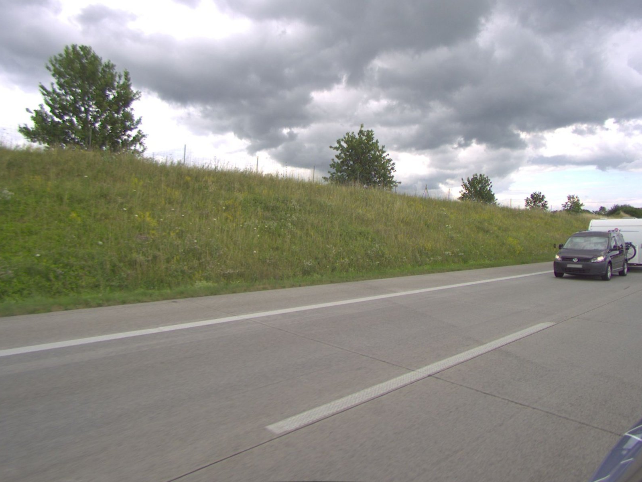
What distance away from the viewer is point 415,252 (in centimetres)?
2262

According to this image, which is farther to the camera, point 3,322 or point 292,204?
point 292,204

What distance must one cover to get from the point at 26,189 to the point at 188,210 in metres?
5.80

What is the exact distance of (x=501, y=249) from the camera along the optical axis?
2946cm

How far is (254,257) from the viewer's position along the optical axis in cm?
1582

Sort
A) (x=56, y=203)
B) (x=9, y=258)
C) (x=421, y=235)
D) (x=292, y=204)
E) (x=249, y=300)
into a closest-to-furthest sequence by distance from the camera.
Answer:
(x=249, y=300)
(x=9, y=258)
(x=56, y=203)
(x=292, y=204)
(x=421, y=235)

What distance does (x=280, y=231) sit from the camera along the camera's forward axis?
18.6 m

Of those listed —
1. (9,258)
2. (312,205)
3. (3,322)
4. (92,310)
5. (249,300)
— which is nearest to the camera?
(3,322)

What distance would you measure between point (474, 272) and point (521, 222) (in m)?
31.0

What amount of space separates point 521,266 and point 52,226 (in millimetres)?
20182

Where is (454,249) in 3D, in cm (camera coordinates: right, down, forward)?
(845, 49, 2529)

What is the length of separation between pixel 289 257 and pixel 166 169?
8960 millimetres

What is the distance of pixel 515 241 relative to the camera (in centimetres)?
3367

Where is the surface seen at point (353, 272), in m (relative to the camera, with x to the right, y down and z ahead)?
(1.28, 1.22, 15.92)

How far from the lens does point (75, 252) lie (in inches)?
477

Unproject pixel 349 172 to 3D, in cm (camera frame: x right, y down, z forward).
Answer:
(278, -639, 3871)

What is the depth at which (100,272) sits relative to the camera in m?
11.8

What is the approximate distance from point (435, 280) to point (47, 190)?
14.6 meters

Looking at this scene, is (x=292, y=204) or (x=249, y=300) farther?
(x=292, y=204)

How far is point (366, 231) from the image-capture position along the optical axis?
2242 centimetres

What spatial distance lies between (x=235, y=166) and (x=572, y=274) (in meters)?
18.1

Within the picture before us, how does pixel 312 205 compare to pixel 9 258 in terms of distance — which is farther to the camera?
pixel 312 205

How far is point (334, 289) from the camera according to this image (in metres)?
11.0
